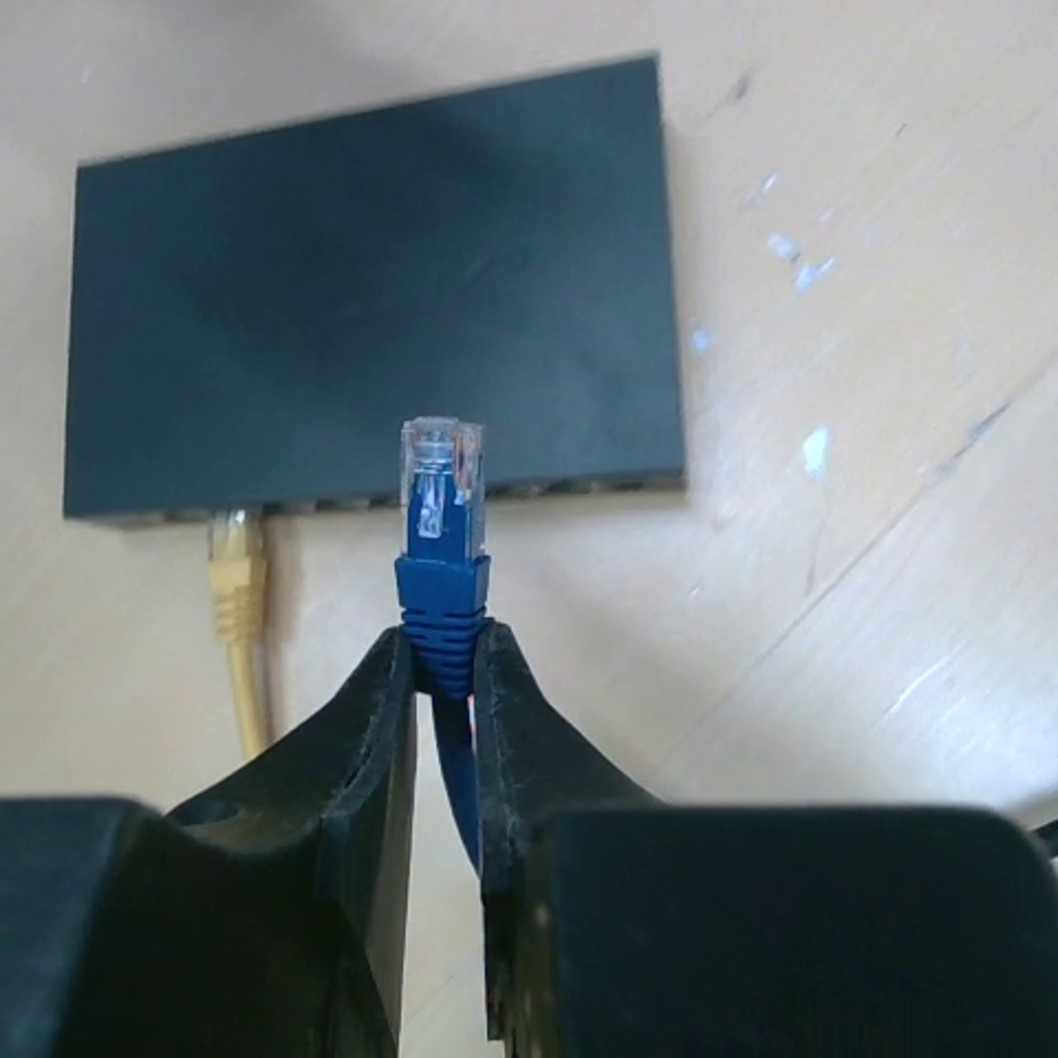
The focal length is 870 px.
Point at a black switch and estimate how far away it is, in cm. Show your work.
Pixel: (366, 265)
Edges: (351, 113), (377, 504)
Size in pixels = √((377 − 351)² + (504 − 113)²) = 392 px
Real size ≈ 10.0 cm
Distance from the camera = focal length × real size / size in pixels = 870 × 10.0 / 392 = 22.2 cm
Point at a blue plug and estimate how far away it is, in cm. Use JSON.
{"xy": [439, 474], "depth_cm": 13.6}
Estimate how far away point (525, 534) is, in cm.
21.8
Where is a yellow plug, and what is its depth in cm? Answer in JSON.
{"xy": [232, 585], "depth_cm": 22.5}
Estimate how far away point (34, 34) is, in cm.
28.2
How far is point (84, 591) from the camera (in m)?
0.248
